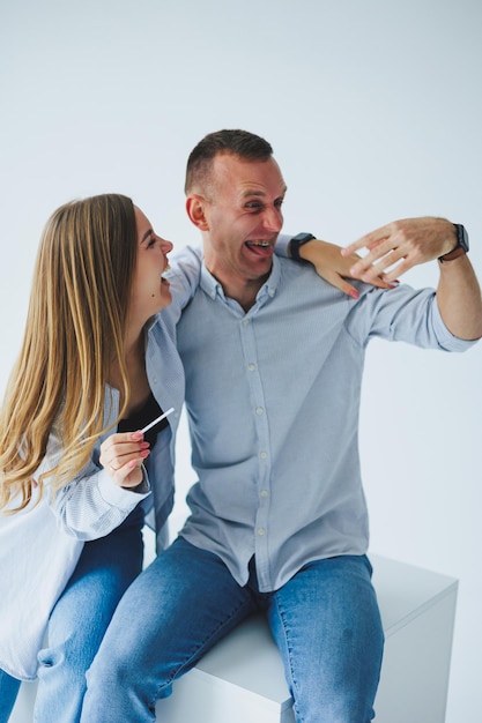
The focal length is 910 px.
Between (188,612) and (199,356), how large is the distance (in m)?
0.49

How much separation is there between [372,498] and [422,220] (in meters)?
1.47

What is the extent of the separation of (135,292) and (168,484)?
418mm

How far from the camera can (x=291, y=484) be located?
5.68 ft

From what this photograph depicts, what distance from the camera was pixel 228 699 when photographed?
1.53 meters

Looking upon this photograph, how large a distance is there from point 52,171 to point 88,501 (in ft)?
6.02

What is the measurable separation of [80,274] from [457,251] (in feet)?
2.16

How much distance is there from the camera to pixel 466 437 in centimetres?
262

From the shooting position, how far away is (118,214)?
1627mm

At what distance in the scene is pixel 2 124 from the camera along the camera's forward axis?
3203 mm

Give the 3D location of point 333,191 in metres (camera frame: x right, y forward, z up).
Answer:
(0.28, 2.71, 0.51)

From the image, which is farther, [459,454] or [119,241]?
[459,454]

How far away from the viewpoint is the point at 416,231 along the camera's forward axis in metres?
1.54

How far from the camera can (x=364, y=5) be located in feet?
8.33

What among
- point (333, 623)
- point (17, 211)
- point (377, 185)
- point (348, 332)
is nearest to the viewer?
point (333, 623)

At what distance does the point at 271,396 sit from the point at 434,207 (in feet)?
3.44

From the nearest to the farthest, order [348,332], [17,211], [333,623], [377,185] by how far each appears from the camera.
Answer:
[333,623] < [348,332] < [377,185] < [17,211]

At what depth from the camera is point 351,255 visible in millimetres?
1765

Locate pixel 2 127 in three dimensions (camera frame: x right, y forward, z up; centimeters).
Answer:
(-84, 321, 82)

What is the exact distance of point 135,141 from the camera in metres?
3.02

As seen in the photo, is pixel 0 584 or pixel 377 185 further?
pixel 377 185

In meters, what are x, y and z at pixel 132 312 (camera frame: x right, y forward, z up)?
(-0.20, 1.67, 0.09)

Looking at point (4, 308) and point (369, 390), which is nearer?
point (369, 390)
